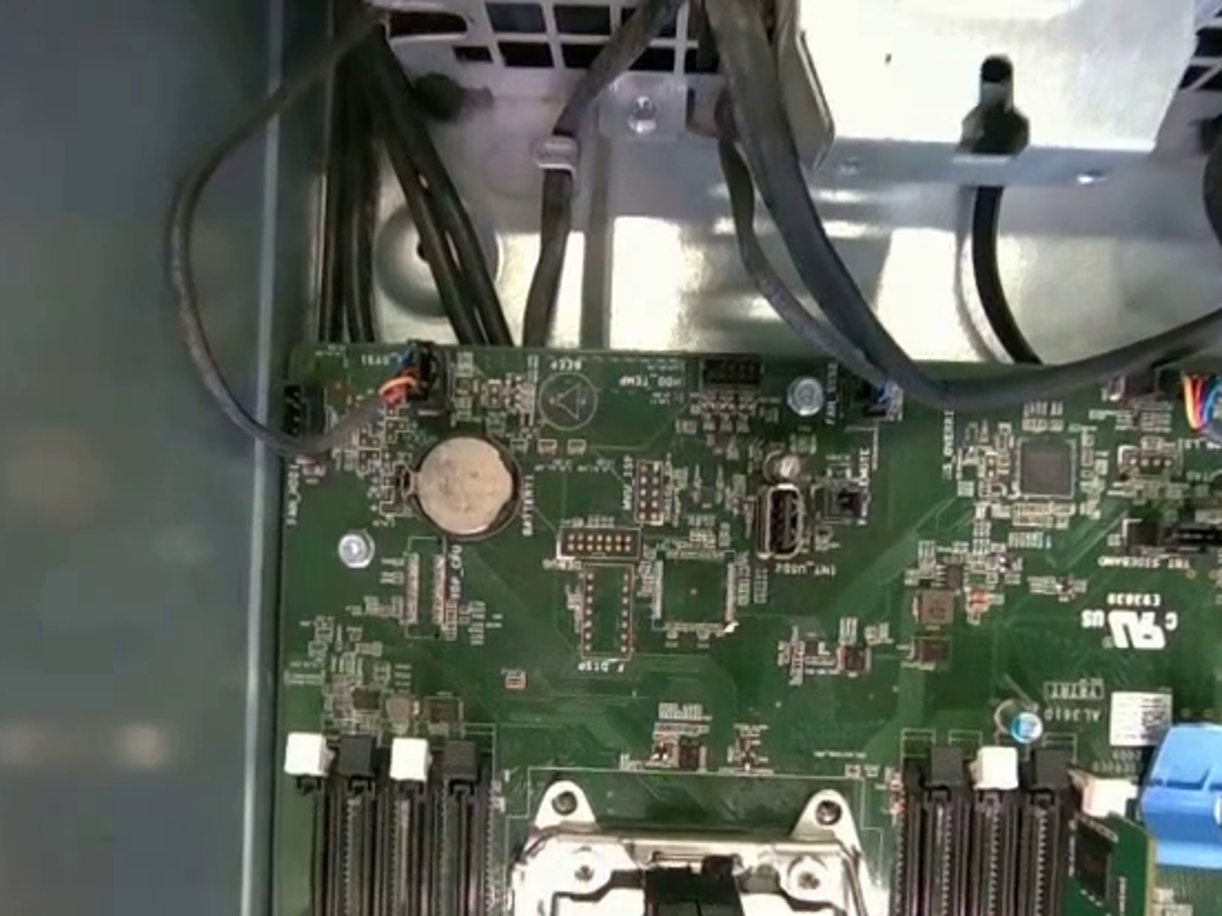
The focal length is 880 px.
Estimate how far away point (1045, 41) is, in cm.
10.5
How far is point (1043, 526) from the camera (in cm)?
18.6
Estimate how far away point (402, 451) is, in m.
0.188
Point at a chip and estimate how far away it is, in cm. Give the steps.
Location: (1047, 460)
Edge pixels: (1046, 438), (1046, 495)
Apparent span = 495 - 438 = 57 px
Actual span ≈ 1.2 cm
Distance from the camera = focal length · actual span / apparent span = 880 · 1.2 / 57 = 18.5 cm
